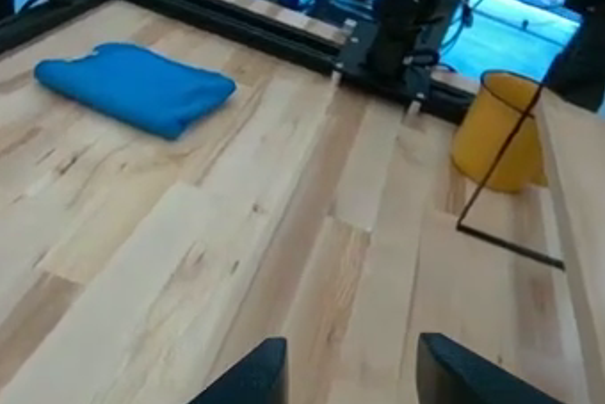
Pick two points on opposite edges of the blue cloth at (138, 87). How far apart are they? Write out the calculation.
Physical size ≈ 15.0 cm
Edges: (60, 61), (208, 111)
Apparent size = √((208 - 60)² + (111 - 61)²) = 156 px
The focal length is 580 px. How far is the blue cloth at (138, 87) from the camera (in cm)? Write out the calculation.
Distance from the camera = focal length × physical size / apparent size = 580 × 15.0 / 156 = 55.8 cm
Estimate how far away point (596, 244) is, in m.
0.314
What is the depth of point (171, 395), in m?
0.343
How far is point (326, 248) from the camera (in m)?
0.486
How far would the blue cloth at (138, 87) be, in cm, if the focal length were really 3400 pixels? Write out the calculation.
Distance from the camera = focal length × physical size / apparent size = 3400 × 15.0 / 156 = 326.9 cm
